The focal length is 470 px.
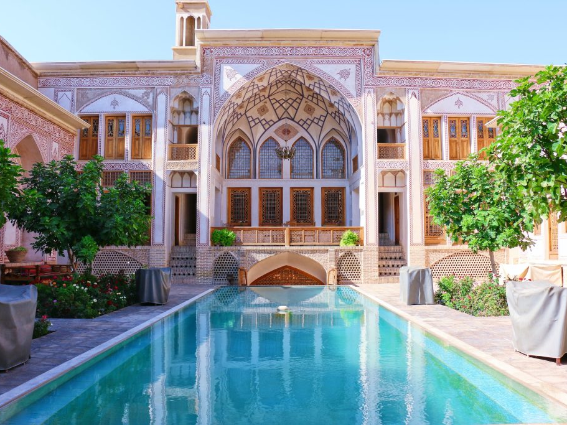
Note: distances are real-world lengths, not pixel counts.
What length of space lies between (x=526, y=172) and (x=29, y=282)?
1028 cm

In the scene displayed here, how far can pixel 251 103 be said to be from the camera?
18.3 m

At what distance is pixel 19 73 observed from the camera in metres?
14.8

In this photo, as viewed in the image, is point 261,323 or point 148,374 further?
point 261,323

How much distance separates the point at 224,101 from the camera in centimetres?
1587

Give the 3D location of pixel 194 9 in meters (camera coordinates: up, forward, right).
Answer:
(8.68, 20.16, -3.79)

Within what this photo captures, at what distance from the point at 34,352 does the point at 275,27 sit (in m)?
13.0

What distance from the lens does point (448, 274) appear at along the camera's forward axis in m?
15.6

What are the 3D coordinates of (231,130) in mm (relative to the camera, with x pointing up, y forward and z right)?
(3290, 19062, -2081)

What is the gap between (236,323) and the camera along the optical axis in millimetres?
8231

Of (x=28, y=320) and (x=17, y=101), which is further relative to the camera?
(x=17, y=101)

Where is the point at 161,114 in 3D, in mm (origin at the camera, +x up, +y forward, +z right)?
(3307, 15919, -4100)

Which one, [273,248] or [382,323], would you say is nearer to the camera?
[382,323]

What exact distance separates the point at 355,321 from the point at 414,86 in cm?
1013

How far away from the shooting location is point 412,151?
617 inches

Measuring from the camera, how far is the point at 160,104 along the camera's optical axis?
1593 cm

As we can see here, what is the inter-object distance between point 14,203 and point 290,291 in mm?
8687

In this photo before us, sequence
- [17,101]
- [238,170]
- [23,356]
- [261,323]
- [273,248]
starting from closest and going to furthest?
[23,356] < [261,323] < [17,101] < [273,248] < [238,170]

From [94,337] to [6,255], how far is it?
6476 millimetres

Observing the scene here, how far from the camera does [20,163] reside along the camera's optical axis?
12292mm

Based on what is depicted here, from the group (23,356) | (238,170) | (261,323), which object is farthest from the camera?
(238,170)

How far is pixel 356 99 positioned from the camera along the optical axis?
52.2ft

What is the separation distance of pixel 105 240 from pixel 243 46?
9.34m
